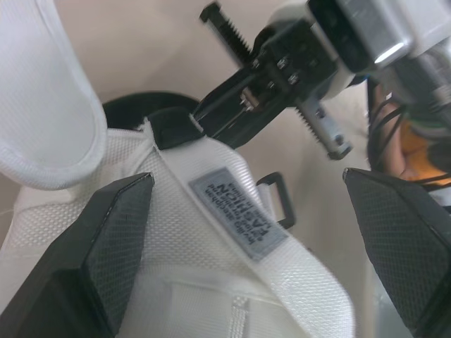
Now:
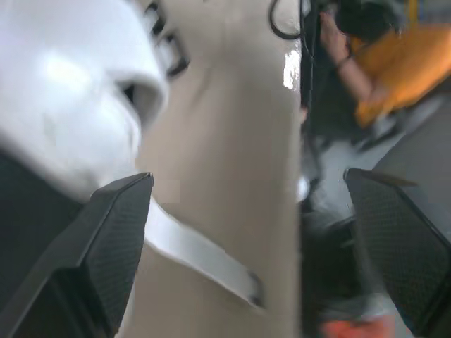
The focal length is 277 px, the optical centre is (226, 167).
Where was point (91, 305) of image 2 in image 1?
on the gripper
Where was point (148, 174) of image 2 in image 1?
on the gripper
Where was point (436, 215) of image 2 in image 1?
on the gripper
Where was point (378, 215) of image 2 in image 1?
on the gripper
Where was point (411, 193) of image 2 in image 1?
on the gripper
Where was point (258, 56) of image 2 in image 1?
[335, 164]
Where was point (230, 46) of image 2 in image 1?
[311, 150]
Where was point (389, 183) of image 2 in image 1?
on the gripper
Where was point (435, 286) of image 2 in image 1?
on the gripper
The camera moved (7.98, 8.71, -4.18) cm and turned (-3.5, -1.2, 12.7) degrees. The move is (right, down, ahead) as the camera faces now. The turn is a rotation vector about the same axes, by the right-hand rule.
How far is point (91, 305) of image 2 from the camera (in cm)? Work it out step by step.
Same point in image 1: it moves with the camera, so can't triangulate
Estimated depth: about 6.0 cm
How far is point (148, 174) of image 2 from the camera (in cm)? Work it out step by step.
Same point in image 1: it moves with the camera, so can't triangulate
Estimated depth: about 10.0 cm
